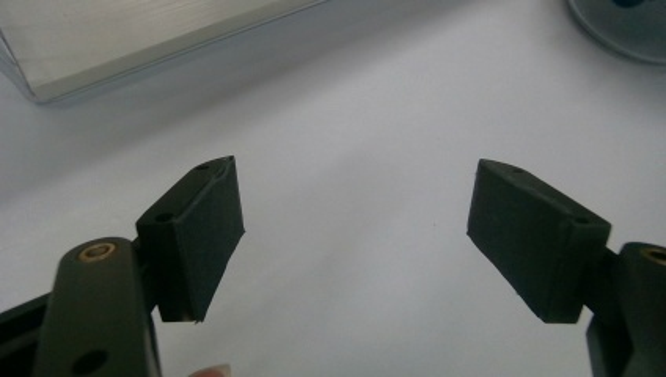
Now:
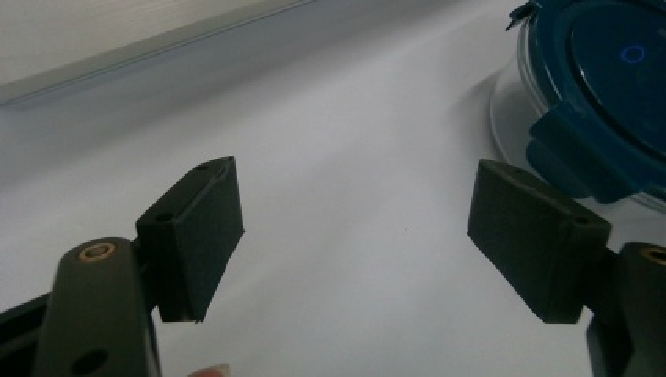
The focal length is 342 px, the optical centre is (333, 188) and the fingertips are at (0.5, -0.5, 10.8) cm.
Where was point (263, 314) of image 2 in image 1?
[271, 313]
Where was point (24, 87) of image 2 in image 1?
[64, 86]
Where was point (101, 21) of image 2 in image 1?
[135, 21]
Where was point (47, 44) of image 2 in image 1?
[87, 44]
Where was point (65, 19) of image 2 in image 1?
[102, 20]
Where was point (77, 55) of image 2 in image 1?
[113, 55]
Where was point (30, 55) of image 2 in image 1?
[71, 55]
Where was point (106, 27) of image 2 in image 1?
[139, 27]
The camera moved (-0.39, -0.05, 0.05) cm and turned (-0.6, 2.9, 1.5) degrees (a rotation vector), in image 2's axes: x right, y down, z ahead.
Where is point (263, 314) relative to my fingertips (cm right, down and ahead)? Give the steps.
Same point in image 1: (271, 313)
Lens distortion: small
Corrected for the turn = (271, 313) rotated by (0.6, -2.9, -1.5) degrees = (257, 312)
Shift in x = 257 − 263 = -6 px, too small to triangulate
Estimated depth ≈ 15.5 cm
Right of the camera = (x − centre x) × depth ÷ focal length = (263 − 333) × 15.5 ÷ 342 = -3.2 cm
Down from the camera = (y − centre y) × depth ÷ focal length = (314 − 188) × 15.5 ÷ 342 = 5.7 cm
Offset = (right, down, depth) − fingertips = (-3.2, 5.7, 15.5) − (0.5, -0.5, 10.8) = (-3.7, 6.2, 4.7) cm
If I closed now, would that point be between the fingertips? no
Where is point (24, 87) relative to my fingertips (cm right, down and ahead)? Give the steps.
Same point in image 1: (64, 86)
Lens distortion: small
Corrected for the turn = (64, 86) rotated by (0.6, -2.9, -1.5) degrees = (31, 85)
Shift in x = 31 − 24 = 7 px, too small to triangulate
Estimated depth ≈ 16.6 cm
Right of the camera = (x − centre x) × depth ÷ focal length = (24 − 333) × 16.6 ÷ 342 = -15.0 cm
Down from the camera = (y − centre y) × depth ÷ focal length = (87 − 188) × 16.6 ÷ 342 = -4.9 cm
Offset = (right, down, depth) − fingertips = (-15.0, -4.9, 16.6) − (0.5, -0.5, 10.8) = (-15.5, -4.4, 5.8) cm
If I closed now, would that point be between the fingertips? no
